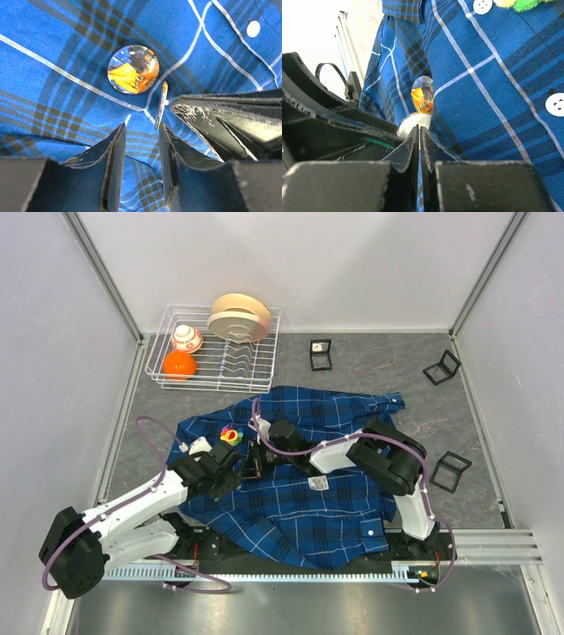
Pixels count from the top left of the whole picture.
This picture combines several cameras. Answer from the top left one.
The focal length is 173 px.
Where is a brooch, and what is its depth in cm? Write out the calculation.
Location: (133, 69)
Opposite edges: (108, 64), (158, 74)
Span in pixels = sqrt((158 - 108)**2 + (74 - 64)**2) = 51 px
Real span ~ 4.4 cm
Depth = focal length * real span / span in pixels = 173 * 4.4 / 51 = 14.9 cm
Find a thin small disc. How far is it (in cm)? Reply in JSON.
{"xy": [160, 105], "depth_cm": 15.2}
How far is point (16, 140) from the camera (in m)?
0.14
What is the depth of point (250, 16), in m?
0.15
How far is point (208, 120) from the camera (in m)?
0.13
